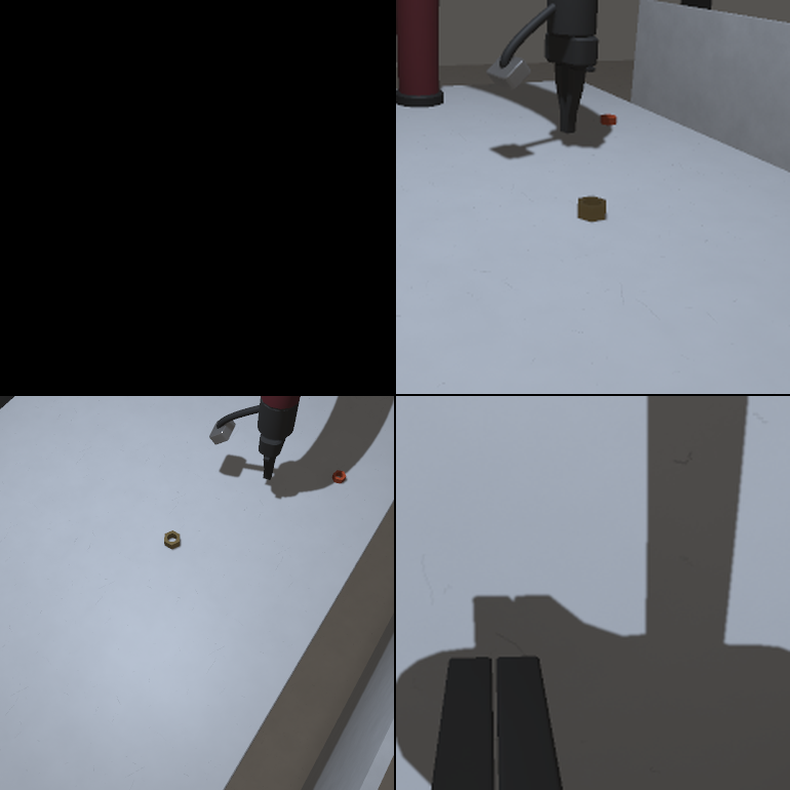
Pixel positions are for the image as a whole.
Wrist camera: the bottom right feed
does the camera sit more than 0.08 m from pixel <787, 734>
yes
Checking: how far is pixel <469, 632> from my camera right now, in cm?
15.2 cm
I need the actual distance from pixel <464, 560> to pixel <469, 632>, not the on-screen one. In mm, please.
20 mm
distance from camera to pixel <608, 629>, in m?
0.156 m
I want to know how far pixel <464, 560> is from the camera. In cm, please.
14.0 cm
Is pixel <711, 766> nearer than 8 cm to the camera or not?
no
